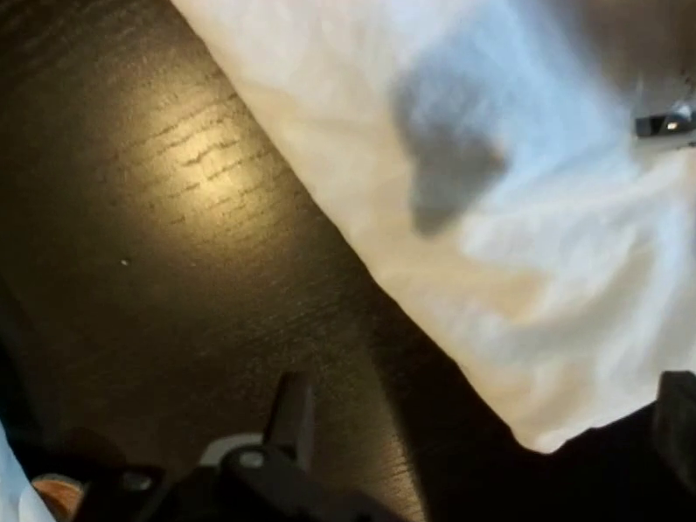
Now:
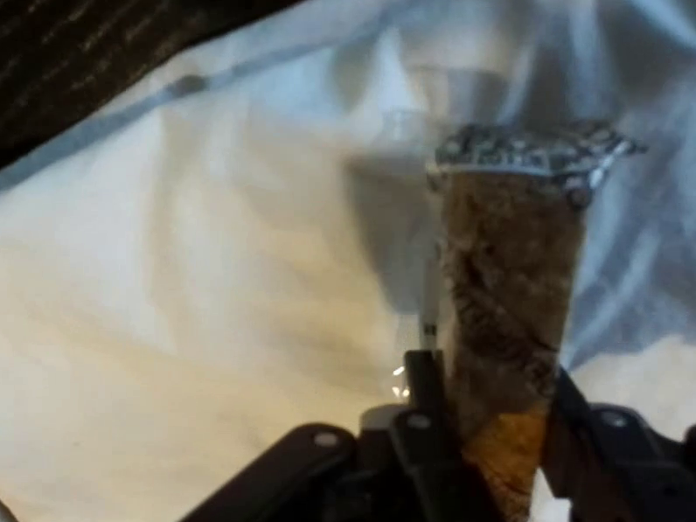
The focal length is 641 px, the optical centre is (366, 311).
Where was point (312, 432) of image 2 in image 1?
on the gripper
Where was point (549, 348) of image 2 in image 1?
moved
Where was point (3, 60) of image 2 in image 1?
out of view
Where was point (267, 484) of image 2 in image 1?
on the gripper
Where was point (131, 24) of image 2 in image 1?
out of view
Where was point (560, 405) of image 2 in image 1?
on the gripper
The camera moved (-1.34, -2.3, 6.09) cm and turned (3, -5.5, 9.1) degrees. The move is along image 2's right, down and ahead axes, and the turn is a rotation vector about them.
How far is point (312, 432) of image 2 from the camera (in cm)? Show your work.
Same point in image 1: it moves with the camera, so can't triangulate
Estimated depth: about 12.1 cm
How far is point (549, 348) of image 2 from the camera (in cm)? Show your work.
Same point in image 1: it moved, so can't triangulate
Estimated depth: about 11.9 cm
